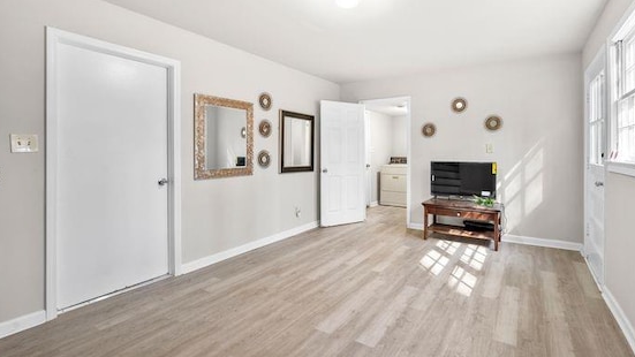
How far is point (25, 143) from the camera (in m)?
2.123
